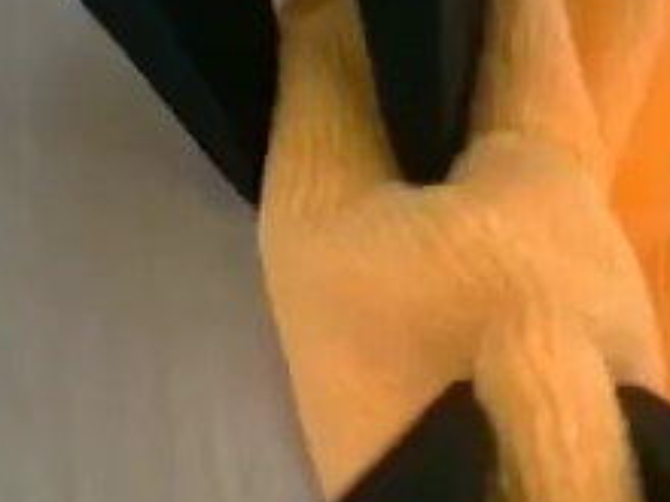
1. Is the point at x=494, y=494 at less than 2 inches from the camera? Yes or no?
No.
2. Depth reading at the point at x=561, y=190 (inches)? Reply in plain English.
Maybe 4.4 inches.
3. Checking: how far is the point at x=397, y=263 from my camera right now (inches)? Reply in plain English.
Approximately 4.4 inches.
